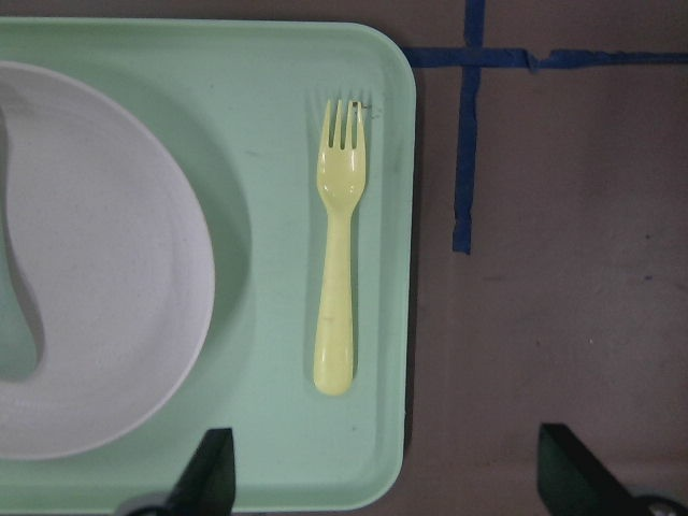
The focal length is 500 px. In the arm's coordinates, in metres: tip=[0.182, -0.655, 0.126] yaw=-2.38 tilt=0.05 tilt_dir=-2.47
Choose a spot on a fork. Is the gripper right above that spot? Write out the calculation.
Fork: at (340, 158)
Going straight down, the gripper lands at: (359, 339)
Offset right in the picture ≈ -0.008 m
Offset up in the picture ≈ 0.100 m
Picture right, in the arm's axes = (cos(yaw), sin(yaw)) = (cos(-2.38), sin(-2.38)) = (-0.724, -0.690)
Picture up, in the arm's axes = (-sin(yaw), cos(yaw)) = (0.690, -0.724)
Move = offset right × picture right + offset up × picture up = -0.008 × (-0.724, -0.690) + 0.100 × (0.690, -0.724) = (0.075, -0.067) m
New position = tip + move = (0.182, -0.655) + (0.075, -0.067) = (0.257, -0.722) m
Distance to move = √(0.075² + (-0.067)²) = 0.101 m
Lined up (within 0.02 m)? 0.101 ≥ 0.02, so no
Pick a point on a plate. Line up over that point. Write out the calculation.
Plate: at (109, 230)
Going straight down, the gripper lands at: (359, 339)
Offset right in the picture ≈ -0.130 m
Offset up in the picture ≈ 0.066 m
Picture right, in the arm's axes = (cos(yaw), sin(yaw)) = (cos(-2.38), sin(-2.38)) = (-0.724, -0.690)
Picture up, in the arm's axes = (-sin(yaw), cos(yaw)) = (0.690, -0.724)
Move = offset right × picture right + offset up × picture up = -0.130 × (-0.724, -0.690) + 0.066 × (0.690, -0.724) = (0.140, 0.042) m
New position = tip + move = (0.182, -0.655) + (0.140, 0.042) = (0.322, -0.613) m
Distance to move = √(0.140² + 0.042²) = 0.146 m
Lined up before moving (within 0.02 m)? 0.146 ≥ 0.02, so no
